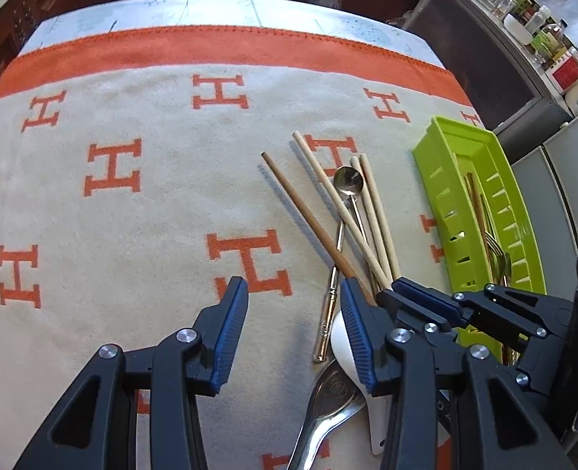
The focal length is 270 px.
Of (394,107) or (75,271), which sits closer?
(75,271)

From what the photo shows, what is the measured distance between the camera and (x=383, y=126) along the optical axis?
24.0 centimetres

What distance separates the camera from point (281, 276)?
173 mm

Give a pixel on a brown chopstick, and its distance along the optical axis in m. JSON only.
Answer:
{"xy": [307, 219], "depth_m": 0.185}

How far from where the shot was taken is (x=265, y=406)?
14.5 cm

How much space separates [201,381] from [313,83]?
253 mm

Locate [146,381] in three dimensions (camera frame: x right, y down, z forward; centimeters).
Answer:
(-4.4, 4.6, 6.8)

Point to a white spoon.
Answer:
(342, 343)

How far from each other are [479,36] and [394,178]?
0.72 meters

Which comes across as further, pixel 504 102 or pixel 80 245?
pixel 504 102

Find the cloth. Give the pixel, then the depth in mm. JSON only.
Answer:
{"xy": [133, 214], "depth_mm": 157}

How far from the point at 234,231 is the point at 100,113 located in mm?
151

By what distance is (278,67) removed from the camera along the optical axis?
228mm

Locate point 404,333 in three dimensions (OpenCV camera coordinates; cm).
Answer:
(3.7, 3.3, 8.0)

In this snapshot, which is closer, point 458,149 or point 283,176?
point 283,176

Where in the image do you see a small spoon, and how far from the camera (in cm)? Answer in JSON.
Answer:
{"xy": [347, 183], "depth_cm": 19.7}

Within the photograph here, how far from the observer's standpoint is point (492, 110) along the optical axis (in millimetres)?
537

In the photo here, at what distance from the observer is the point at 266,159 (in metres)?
0.19

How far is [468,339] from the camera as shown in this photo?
182 millimetres

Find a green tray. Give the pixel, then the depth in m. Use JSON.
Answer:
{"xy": [440, 192], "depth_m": 0.210}

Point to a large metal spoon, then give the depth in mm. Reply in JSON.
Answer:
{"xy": [325, 415], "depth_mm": 151}

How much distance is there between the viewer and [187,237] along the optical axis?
16.4cm

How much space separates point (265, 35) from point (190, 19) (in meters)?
0.10
